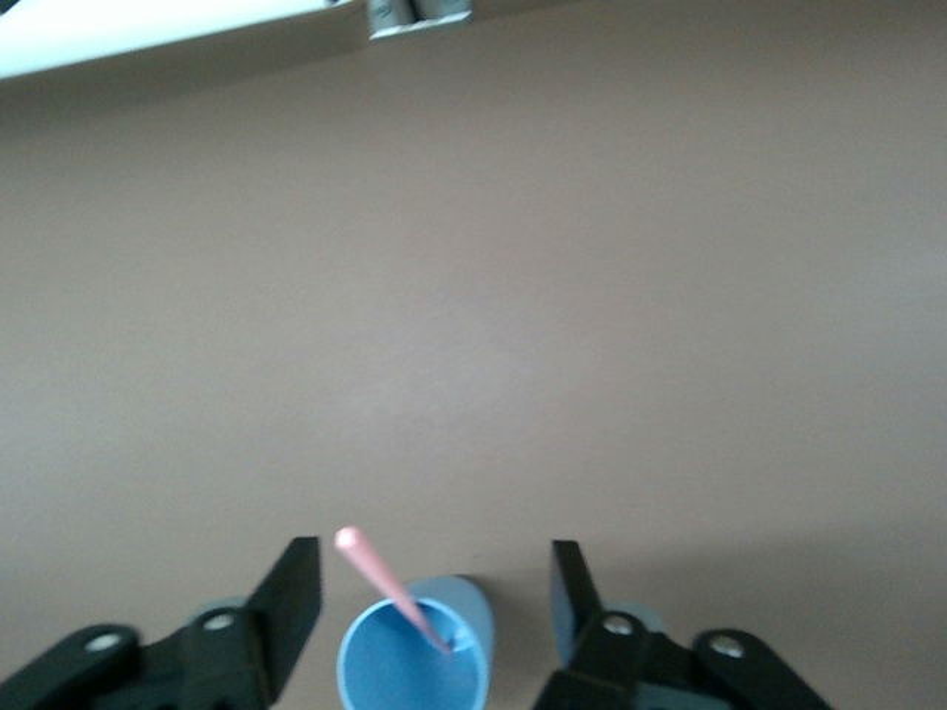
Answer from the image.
Is the chopstick at (388, 585) left or right of the gripper, and by how much, in centimeters?

For the chopstick at (388, 585): 2.5 cm left.

Which direction and how far sideways to align the fingertips with the cup at (416, 682), in centimeters?

Best guess: 2.3 cm left.

In the gripper frame, how far must I translate up or down so I'm aligned with the chopstick at (388, 585), in centimeters?

Nudge it 4.0 cm down.

If the end effector travels 4 cm straight along where it's pointed, does it stop short of the chopstick at (388, 585)? Return a boolean.

true

How much more must the gripper move forward for its fingers to be level with the cup at (416, 682), in centimeters?

Approx. 15.4 cm.

From the gripper's perspective, how far above or below its aim is the cup at (416, 682), in centimeters?

Approximately 15.0 cm down.

